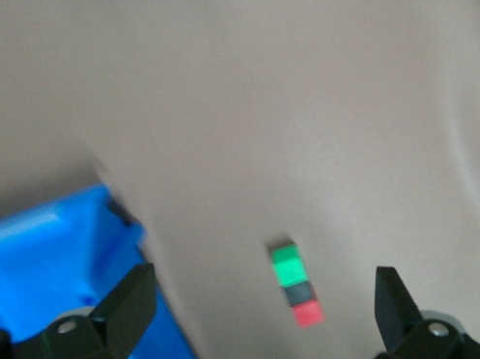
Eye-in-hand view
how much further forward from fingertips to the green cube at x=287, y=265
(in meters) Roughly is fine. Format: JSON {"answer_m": 0.31}
